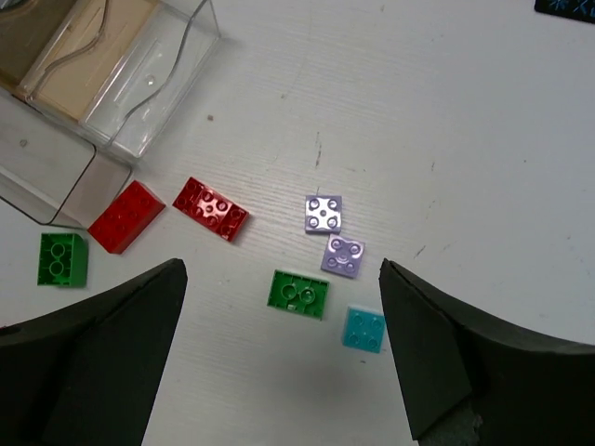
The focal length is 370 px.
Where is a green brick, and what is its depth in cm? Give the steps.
Position in the image: (300, 295)
Edge pixels: (270, 288), (325, 300)
Size in the image = sqrt((325 - 270)^2 + (300 - 288)^2) = 56 px
True size: about 4.8 cm
Distance from the camera = focal length * true size / size in the image = 370 * 4.8 / 56 = 31.7 cm
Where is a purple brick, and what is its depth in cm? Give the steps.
Position in the image: (344, 253)
Edge pixels: (326, 251), (360, 261)
Size in the image = sqrt((360 - 326)^2 + (261 - 251)^2) = 35 px
True size: about 3.1 cm
Distance from the camera = focal length * true size / size in the image = 370 * 3.1 / 35 = 32.8 cm
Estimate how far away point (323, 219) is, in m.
0.317
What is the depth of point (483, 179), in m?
0.331
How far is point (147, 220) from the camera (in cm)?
33.5
